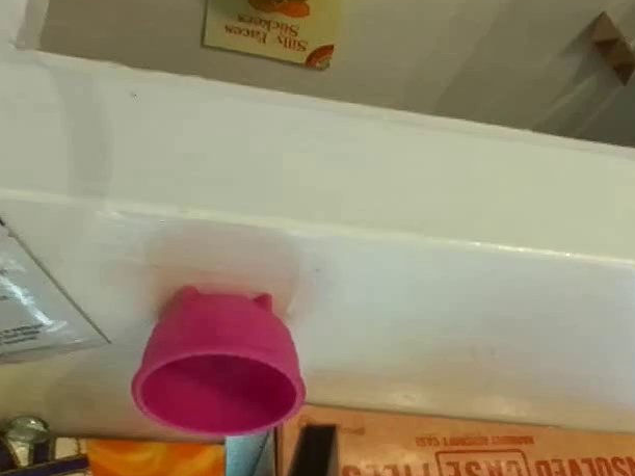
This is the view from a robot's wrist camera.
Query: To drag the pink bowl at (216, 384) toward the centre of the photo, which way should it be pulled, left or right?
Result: right
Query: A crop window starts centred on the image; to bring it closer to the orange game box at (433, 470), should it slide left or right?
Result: right
